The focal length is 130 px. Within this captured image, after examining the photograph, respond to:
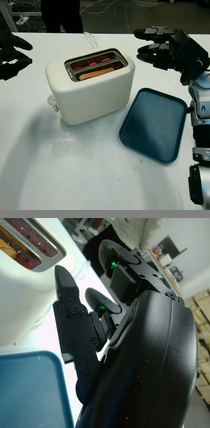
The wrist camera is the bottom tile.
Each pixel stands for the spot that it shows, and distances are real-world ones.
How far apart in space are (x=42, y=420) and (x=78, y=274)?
403 mm

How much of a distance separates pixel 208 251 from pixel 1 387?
3.51 m

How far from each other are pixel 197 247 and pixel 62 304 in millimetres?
3468

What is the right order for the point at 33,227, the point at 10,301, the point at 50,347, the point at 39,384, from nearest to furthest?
1. the point at 10,301
2. the point at 33,227
3. the point at 39,384
4. the point at 50,347

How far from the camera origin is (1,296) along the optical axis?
0.13m

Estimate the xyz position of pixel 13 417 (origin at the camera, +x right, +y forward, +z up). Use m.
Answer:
(-0.131, 0.184, -0.135)

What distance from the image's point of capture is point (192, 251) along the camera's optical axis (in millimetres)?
2642

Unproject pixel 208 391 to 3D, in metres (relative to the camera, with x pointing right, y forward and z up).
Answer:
(1.875, 2.400, -1.254)

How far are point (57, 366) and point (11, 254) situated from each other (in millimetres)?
207

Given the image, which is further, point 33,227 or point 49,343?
point 49,343

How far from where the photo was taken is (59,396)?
24.1 centimetres

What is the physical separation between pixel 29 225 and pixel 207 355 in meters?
3.03

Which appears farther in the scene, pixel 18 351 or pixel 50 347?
pixel 50 347

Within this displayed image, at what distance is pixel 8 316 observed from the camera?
15.3 centimetres

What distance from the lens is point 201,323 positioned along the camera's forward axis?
238.2 cm

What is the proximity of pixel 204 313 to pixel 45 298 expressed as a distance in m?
2.87

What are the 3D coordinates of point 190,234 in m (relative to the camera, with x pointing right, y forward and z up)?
(1.724, 2.604, 1.777)

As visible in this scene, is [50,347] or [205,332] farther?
[205,332]

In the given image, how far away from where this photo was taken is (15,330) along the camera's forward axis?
188 mm

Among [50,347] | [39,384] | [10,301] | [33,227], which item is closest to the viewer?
[10,301]

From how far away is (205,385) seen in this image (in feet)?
7.92

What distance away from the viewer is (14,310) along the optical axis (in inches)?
5.78

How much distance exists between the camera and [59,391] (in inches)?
9.66
